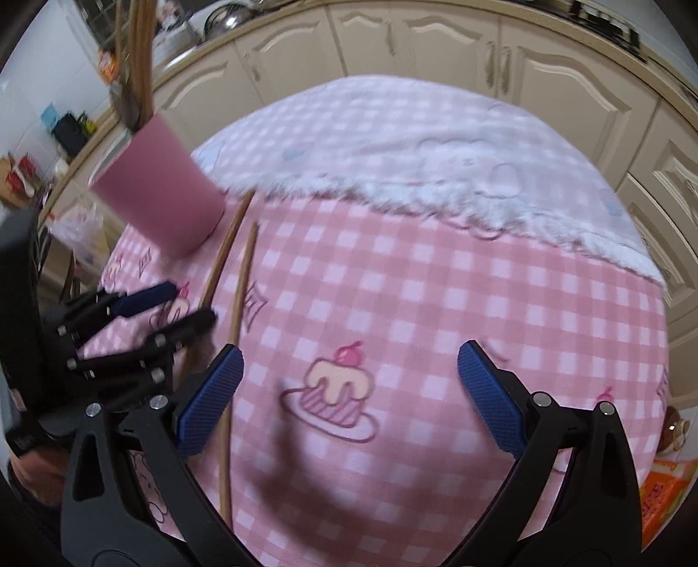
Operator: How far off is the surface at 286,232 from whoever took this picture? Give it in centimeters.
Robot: Roughly 18.6 centimeters.
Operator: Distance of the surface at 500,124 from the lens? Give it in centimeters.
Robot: Roughly 19.1 centimeters.
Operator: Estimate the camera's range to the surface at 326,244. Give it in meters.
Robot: Roughly 0.174 meters.
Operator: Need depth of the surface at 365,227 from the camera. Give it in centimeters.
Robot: Roughly 17.2 centimeters.
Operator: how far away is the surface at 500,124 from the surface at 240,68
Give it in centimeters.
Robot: Roughly 107.1 centimeters.
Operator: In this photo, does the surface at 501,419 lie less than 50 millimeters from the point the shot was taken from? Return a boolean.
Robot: False
